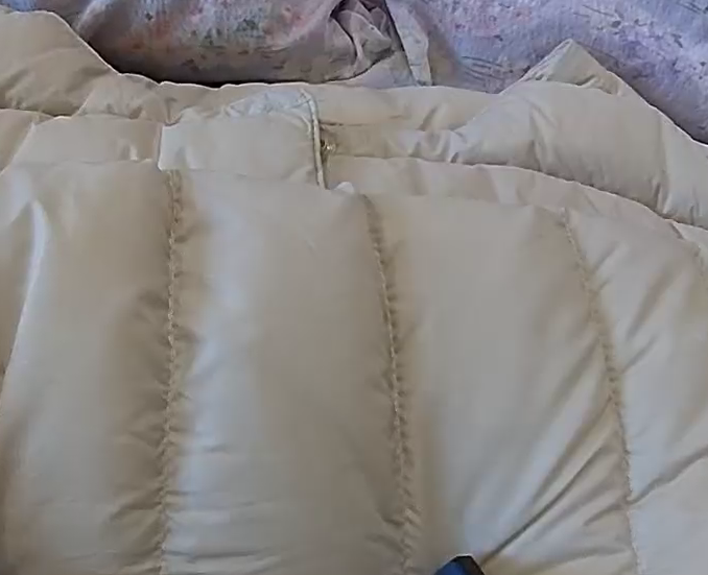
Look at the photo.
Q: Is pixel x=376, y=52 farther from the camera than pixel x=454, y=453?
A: yes
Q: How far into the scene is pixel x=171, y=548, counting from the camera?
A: around 92 mm
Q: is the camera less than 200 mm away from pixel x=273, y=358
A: yes
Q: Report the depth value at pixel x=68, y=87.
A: around 171 mm
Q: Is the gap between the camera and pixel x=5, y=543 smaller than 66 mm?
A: no
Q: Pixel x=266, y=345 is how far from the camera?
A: around 105 mm
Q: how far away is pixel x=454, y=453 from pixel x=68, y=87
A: around 146 mm
